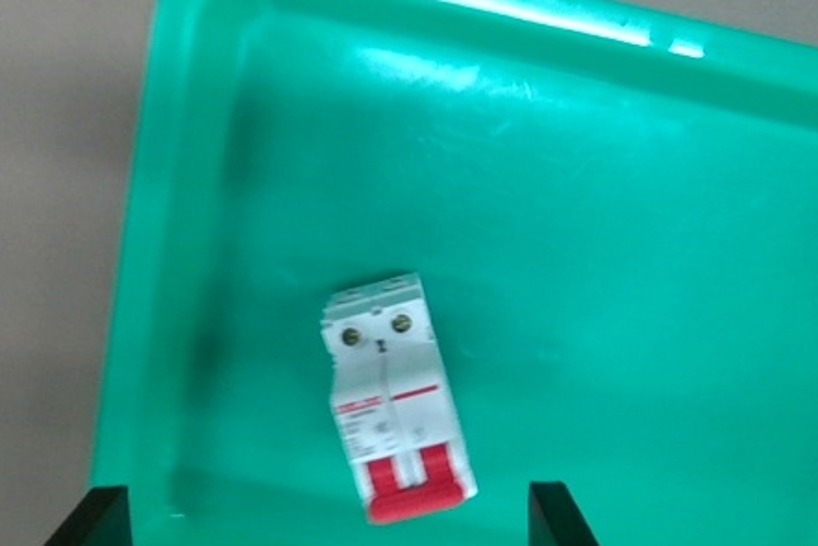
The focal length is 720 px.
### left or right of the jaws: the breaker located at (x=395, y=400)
right

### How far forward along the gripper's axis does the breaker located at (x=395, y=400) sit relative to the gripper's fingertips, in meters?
0.062 m

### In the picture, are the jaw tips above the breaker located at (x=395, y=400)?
no

